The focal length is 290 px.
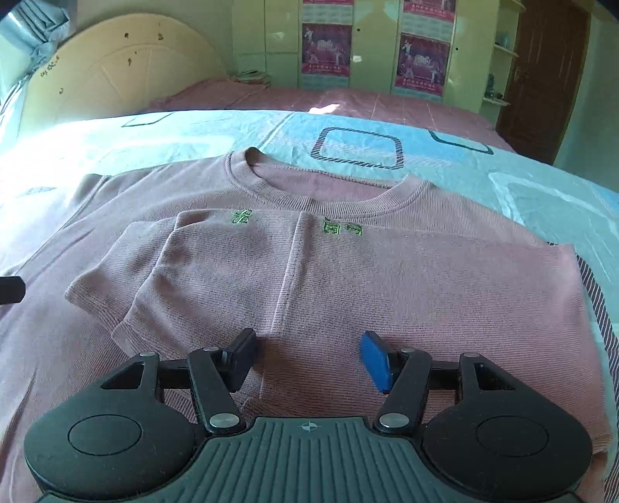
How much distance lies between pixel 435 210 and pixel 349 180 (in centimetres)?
8.2

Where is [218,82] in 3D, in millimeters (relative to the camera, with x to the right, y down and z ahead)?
(-624, -1259, 1611)

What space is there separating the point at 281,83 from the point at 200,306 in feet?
8.063

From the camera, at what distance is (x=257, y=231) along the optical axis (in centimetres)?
20.6

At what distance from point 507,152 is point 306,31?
2121 mm

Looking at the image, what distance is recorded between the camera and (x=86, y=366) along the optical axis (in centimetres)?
13.0

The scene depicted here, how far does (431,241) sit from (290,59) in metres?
2.373

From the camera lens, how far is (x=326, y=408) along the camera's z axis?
0.127 meters

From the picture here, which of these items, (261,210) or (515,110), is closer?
(261,210)

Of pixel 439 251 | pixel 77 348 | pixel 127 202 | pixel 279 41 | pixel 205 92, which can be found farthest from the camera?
pixel 279 41

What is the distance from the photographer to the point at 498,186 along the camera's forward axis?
27.6cm

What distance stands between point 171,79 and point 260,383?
1.887 m

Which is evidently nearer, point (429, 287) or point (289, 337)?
point (289, 337)

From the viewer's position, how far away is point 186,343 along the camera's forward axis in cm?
14.7

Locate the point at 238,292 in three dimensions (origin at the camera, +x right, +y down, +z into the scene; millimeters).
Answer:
(-43, 15, 173)

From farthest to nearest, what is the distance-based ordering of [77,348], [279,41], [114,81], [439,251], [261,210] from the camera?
[279,41], [114,81], [261,210], [439,251], [77,348]

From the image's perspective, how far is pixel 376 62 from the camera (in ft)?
5.773

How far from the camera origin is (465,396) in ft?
0.200

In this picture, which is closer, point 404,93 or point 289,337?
point 289,337

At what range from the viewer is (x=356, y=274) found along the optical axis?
183 mm

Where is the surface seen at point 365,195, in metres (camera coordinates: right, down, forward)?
(0.049, -0.063, 0.245)

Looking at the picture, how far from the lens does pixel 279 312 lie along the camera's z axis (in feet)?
0.537

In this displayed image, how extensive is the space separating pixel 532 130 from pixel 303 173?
10.224 ft
